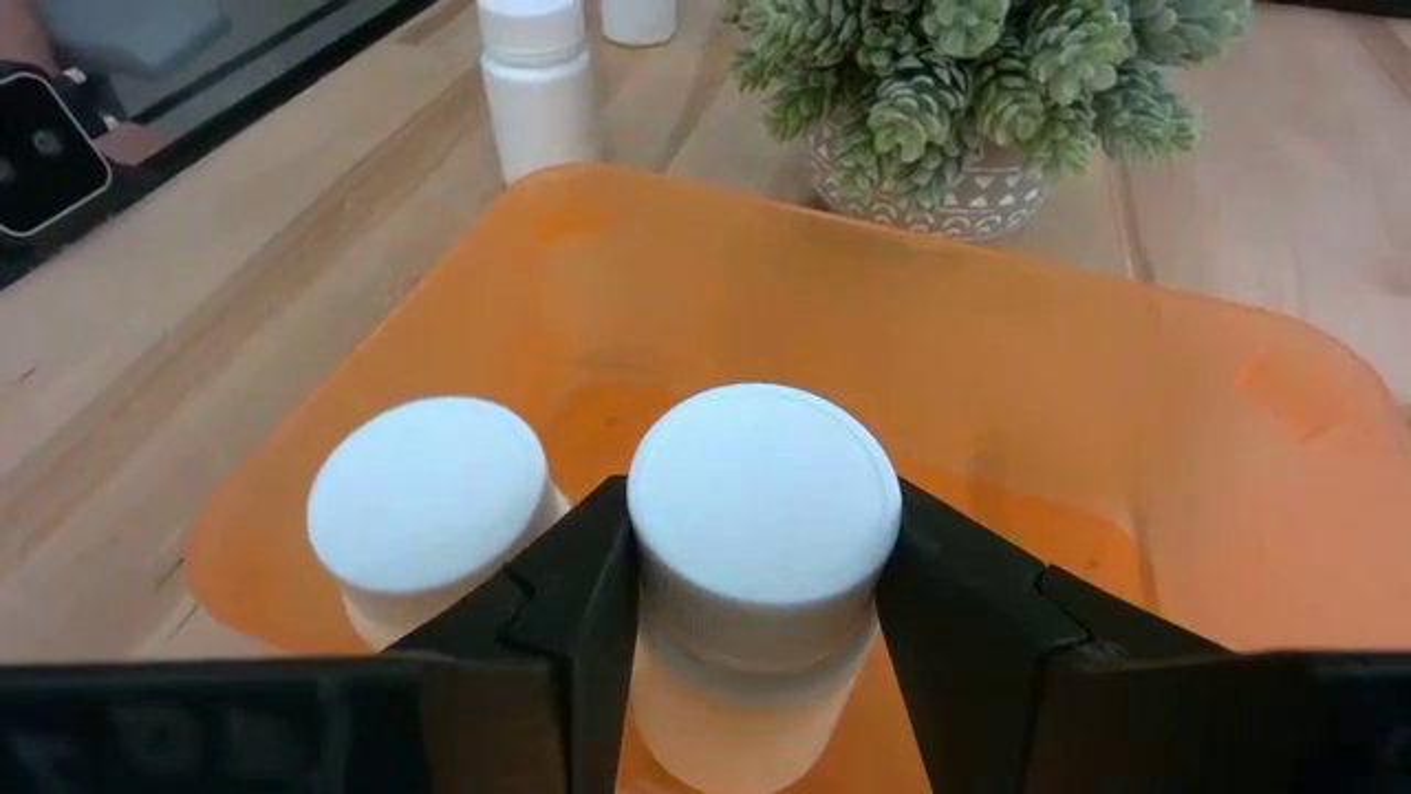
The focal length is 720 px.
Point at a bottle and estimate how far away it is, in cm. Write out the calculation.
Position in the image: (766, 530)
Opposite edges: (642, 588), (874, 588)
Apparent span = 874 - 642 = 232 px
True span: about 2.9 cm
Distance from the camera = focal length * true span / apparent span = 720 * 2.9 / 232 = 9.0 cm
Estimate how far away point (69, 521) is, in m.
0.182
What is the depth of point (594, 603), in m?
0.072
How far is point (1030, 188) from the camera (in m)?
0.231
